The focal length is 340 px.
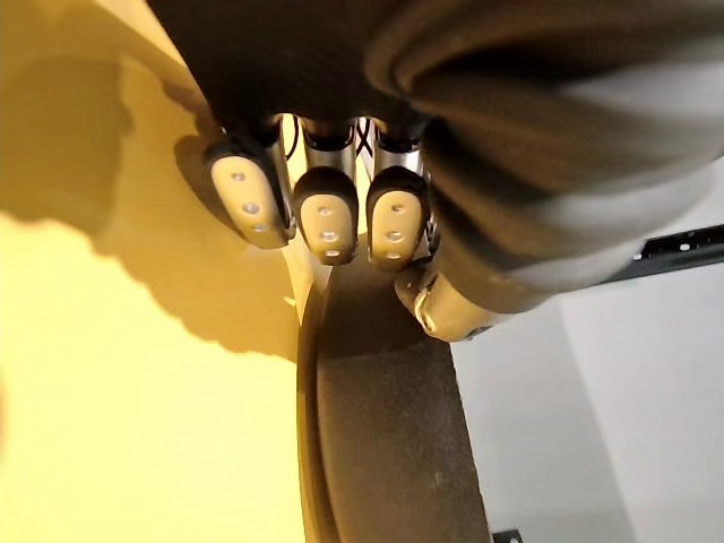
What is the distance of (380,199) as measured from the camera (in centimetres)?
9.3

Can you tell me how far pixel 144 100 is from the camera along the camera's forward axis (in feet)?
0.318

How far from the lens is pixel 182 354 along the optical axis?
3.52 inches

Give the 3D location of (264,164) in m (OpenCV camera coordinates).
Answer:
(-0.028, -0.031, 0.088)

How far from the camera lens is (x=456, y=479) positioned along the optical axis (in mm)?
105

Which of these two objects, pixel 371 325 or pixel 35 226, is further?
pixel 371 325

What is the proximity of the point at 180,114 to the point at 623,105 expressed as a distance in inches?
4.58

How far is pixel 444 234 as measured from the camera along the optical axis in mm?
65

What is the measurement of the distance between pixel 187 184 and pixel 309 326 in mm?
65

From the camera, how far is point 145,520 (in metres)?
0.074

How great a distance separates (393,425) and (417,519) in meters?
0.027

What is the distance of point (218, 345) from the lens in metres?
0.099

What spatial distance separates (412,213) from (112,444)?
9.0cm

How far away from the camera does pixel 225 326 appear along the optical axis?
0.336 ft

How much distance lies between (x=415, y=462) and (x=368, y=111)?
0.330 feet

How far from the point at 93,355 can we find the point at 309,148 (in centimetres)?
7.2

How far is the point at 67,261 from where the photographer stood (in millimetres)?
73

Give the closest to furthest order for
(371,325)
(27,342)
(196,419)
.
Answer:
(27,342) < (196,419) < (371,325)

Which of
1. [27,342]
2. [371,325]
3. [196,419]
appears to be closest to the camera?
[27,342]

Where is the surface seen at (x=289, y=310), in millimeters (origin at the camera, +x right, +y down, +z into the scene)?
(-31, 10, 127)

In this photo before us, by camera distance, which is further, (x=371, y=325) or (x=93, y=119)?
(x=371, y=325)

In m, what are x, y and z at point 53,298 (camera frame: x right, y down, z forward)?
(-0.065, 0.003, 0.069)

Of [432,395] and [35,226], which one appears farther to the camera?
[432,395]
